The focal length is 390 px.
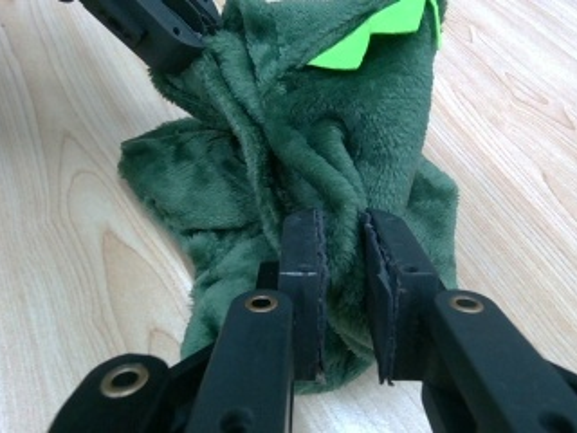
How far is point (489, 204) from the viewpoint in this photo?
0.21 metres

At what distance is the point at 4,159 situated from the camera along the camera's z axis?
0.22 m

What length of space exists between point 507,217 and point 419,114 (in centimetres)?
12.9

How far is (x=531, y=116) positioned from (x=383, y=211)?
212mm

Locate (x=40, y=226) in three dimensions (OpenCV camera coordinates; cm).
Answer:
(-12.0, 0.5, 19.6)

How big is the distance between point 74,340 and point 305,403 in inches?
3.92

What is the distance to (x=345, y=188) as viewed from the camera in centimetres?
10.2

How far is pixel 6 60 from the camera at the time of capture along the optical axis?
10.09 inches

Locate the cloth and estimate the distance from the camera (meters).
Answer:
(314, 136), 0.115 meters

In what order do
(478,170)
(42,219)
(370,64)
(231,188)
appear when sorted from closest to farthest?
(370,64) < (231,188) < (42,219) < (478,170)

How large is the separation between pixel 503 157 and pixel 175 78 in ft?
0.62

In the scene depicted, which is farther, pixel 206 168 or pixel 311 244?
pixel 206 168

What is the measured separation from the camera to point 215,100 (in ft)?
0.50

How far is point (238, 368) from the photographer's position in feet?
0.18

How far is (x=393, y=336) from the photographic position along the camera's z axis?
2.94 inches

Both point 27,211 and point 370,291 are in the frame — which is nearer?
point 370,291

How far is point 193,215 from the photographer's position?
17.1 centimetres

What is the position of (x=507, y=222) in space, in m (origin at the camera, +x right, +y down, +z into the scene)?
(0.120, 0.003, 0.207)
